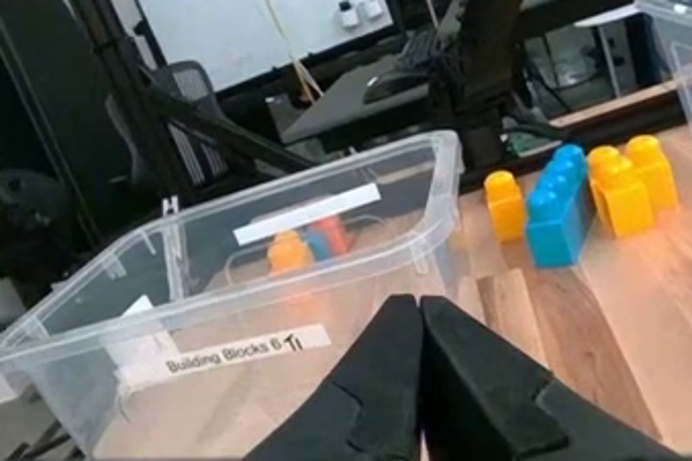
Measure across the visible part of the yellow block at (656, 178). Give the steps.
Actual size ≈ 6.4 cm
Endpoints: (637, 136), (669, 207)
Size in the image = sqrt((669 - 637)^2 + (207 - 136)^2) = 78 px
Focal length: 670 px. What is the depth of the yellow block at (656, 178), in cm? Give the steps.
Distance = focal length * actual size / size in the image = 670 * 6.4 / 78 = 55.0 cm
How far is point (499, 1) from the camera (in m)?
0.58
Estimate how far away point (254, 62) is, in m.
3.62
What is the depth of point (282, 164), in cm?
78.6
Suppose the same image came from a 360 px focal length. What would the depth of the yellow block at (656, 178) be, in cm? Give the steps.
Distance = focal length * actual size / size in the image = 360 * 6.4 / 78 = 29.5 cm
